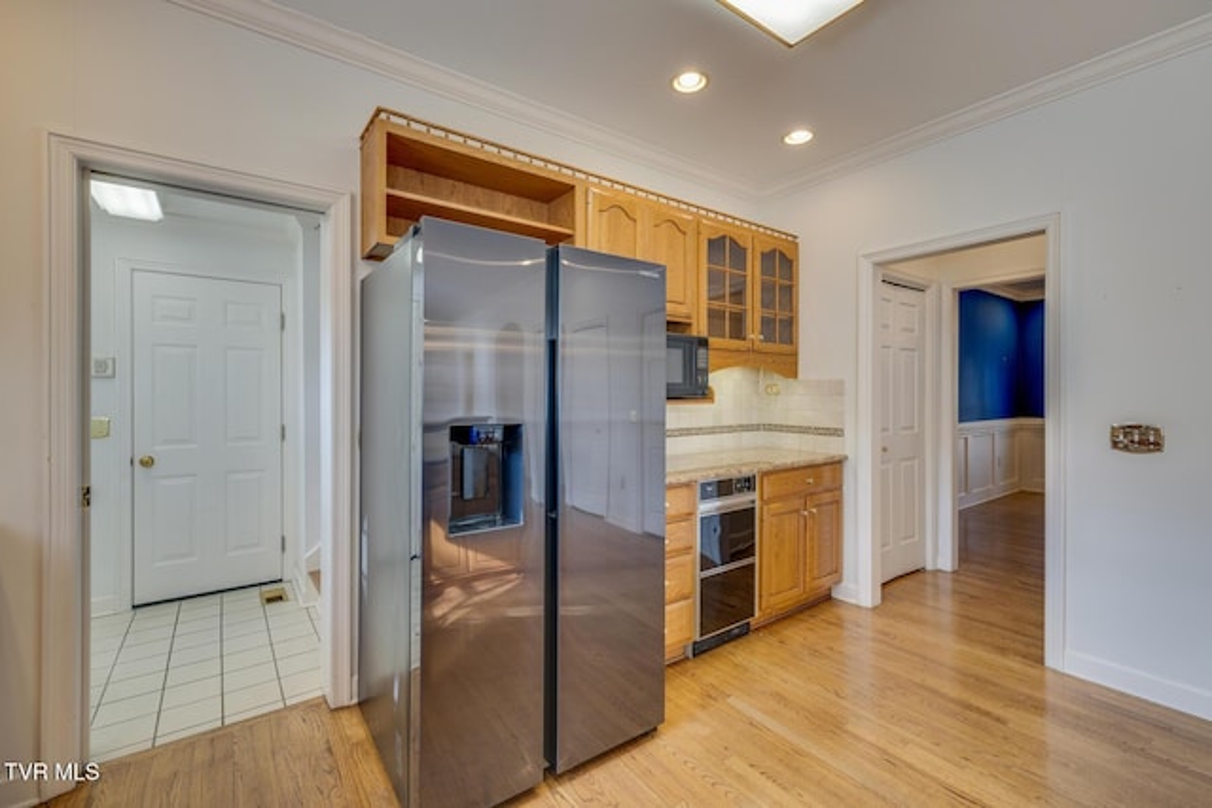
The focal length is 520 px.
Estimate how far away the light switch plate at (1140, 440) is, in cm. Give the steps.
Edge pixels: (1109, 438), (1164, 438)
True size ≈ 24.7 cm
Apparent size = 1164 − 1109 = 55 px
Depth = focal length × true size ÷ apparent size = 520 × 24.7 ÷ 55 = 233.5 cm
